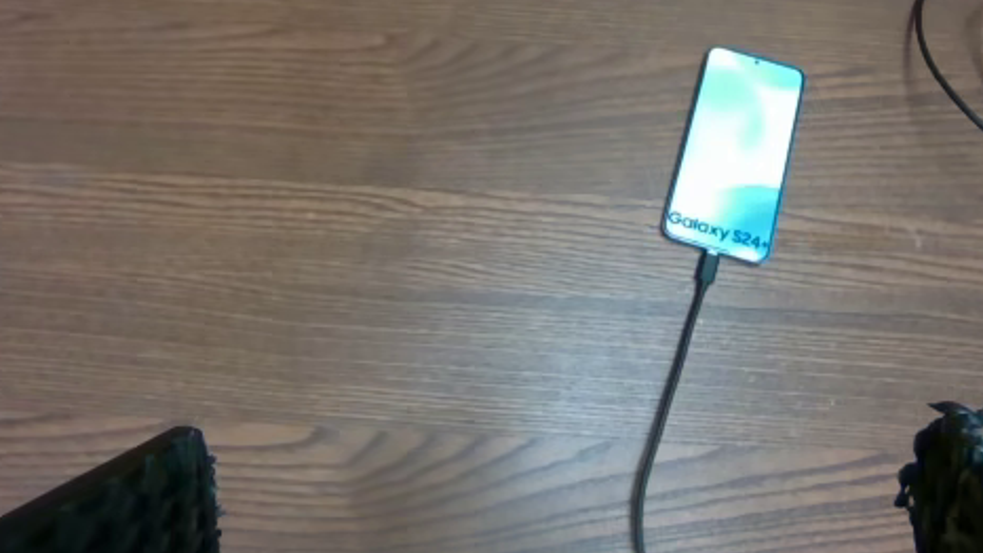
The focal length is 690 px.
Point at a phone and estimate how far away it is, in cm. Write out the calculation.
Pixel: (722, 210)
Endpoints: (685, 141), (787, 168)
Size in pixels = sqrt((787 - 685)**2 + (168 - 141)**2) = 106 px
True size ~ 7.5 cm
Depth = focal length * true size / size in pixels = 690 * 7.5 / 106 = 48.8 cm
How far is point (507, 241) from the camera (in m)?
0.469
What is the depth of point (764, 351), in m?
0.455
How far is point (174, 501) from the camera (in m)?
0.084
